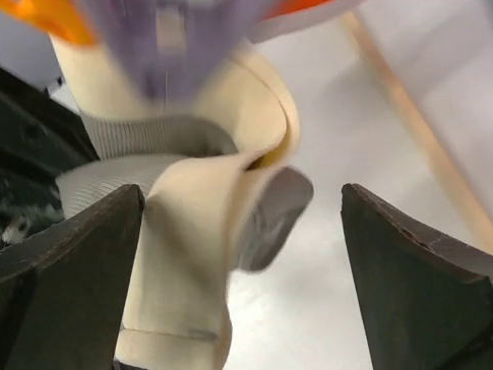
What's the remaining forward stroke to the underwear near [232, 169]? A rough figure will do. Approx. 6 millimetres.
